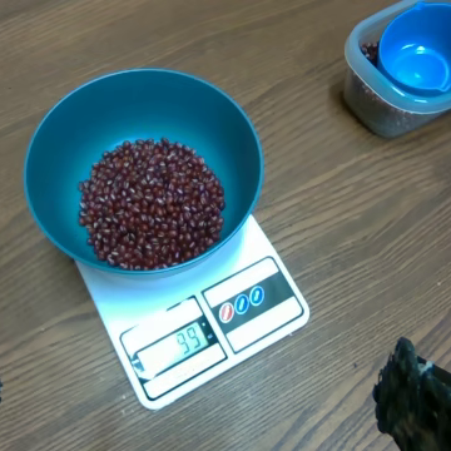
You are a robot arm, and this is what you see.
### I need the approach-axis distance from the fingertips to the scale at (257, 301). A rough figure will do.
0.20 metres.

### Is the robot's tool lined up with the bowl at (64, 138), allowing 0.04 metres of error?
No.

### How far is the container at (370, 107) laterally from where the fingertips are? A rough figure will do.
0.17 metres right.

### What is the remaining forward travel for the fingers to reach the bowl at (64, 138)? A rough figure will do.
0.25 metres.

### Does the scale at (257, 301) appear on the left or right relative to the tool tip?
Right.

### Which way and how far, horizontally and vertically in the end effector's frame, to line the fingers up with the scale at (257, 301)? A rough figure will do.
0.05 metres right and 0.13 metres down.

